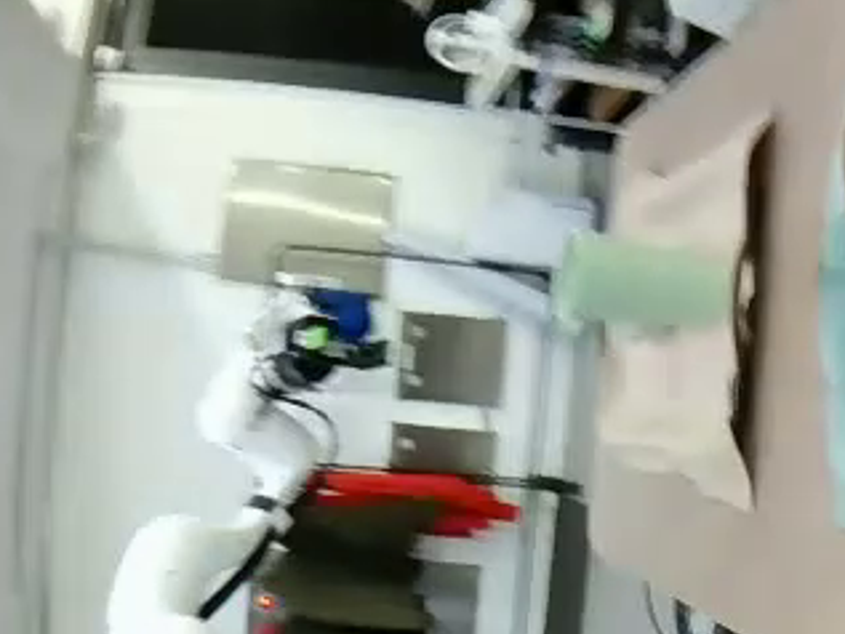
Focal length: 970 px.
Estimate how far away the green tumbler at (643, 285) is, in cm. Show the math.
Physical size ≈ 7.8 cm
Edge pixels: (641, 325), (646, 243)
Size in the image = sqrt((646 - 641)^2 + (325 - 243)^2) = 82 px
Depth = focal length * physical size / size in the image = 970 * 7.8 / 82 = 92.3 cm
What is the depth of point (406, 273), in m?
4.537
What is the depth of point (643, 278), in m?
0.881
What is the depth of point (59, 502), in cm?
434.7
